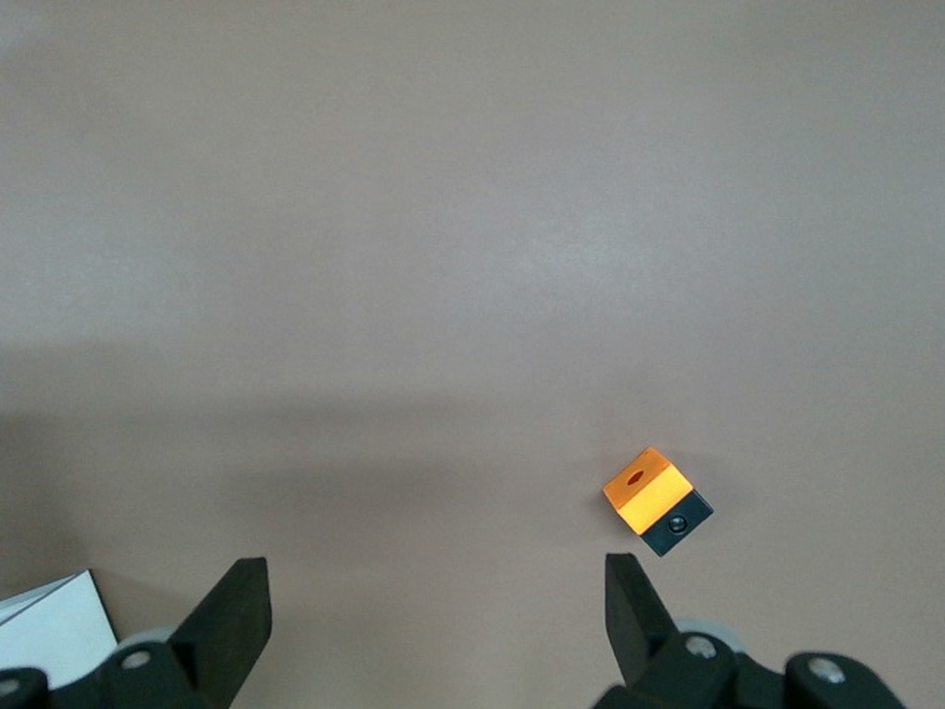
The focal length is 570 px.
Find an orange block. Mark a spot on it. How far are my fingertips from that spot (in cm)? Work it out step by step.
Where the fingertips would meet: at (438, 564), depth ~ 16.4 cm
Orange block: at (651, 486), depth ~ 55.6 cm
Ahead = object depth - fingertip depth = 55.6 - 16.4 = 39.2 cm
Right of the fingertips ~ 18.2 cm
Down from the fingertips ~ 6.7 cm
Straight-line distance = sqrt(ahead**2 + right**2 + down**2) = sqrt(39.2**2 + 18.2**2 + 6.7**2) = 43.7 cm
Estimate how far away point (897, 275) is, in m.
0.607
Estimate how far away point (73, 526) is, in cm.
64.5
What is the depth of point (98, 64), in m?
0.602
